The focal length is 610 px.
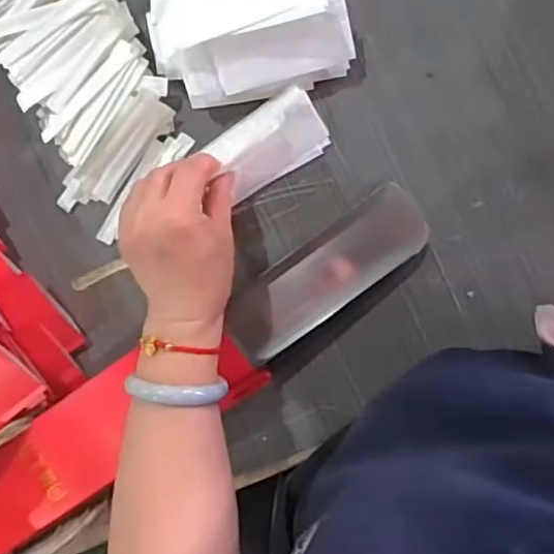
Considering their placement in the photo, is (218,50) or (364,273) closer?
(218,50)

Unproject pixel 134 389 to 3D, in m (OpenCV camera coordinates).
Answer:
(-0.092, 0.071, 0.393)

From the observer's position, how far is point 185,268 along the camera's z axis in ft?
1.23

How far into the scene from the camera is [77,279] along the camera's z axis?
0.49 m

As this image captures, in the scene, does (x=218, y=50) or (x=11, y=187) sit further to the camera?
(x=11, y=187)

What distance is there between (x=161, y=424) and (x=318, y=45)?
0.892 feet

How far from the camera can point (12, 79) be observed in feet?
1.45

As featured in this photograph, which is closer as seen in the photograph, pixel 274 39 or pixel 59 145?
pixel 274 39

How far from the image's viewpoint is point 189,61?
41.4cm

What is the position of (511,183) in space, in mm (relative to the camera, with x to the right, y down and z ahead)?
(170, -70, 450)

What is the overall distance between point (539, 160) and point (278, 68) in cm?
19.9

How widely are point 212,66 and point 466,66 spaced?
181 mm

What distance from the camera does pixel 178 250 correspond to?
0.37 m

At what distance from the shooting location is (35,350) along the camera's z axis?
485 mm

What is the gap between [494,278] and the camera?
0.46 meters

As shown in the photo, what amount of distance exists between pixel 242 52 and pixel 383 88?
108mm

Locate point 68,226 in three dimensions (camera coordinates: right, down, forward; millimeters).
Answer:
(-169, -41, 482)

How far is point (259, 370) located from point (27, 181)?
239mm

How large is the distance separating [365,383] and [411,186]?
157 millimetres

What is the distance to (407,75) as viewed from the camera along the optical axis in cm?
43.9

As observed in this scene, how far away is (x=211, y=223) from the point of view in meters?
0.40
